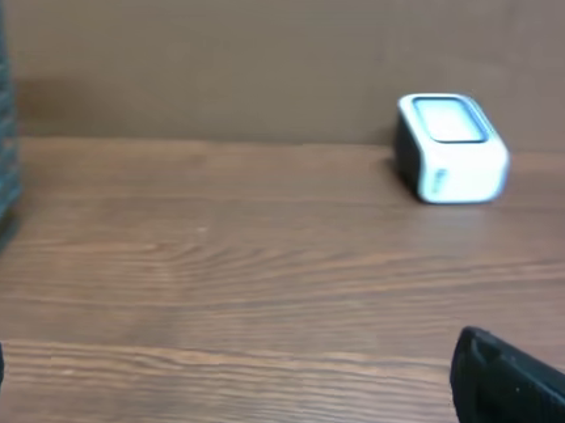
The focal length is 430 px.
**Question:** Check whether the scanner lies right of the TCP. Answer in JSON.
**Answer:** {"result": true}

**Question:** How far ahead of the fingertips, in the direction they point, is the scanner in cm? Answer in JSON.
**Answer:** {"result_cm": 36.0}

